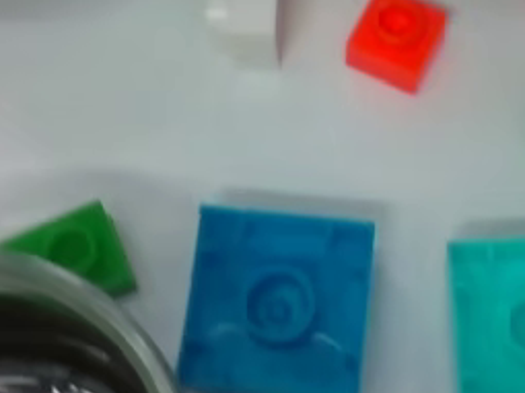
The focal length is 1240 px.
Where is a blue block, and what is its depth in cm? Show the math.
Pixel: (281, 280)
Edge pixels: (191, 299), (365, 317)
Size in the image = √((365 - 191)² + (317 - 299)²) = 175 px
True size ≈ 3.1 cm
Distance from the camera = focal length · true size / size in the image = 1240 · 3.1 / 175 = 22.0 cm
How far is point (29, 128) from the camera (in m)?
0.24
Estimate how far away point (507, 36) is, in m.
0.25
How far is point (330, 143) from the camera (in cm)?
24.3
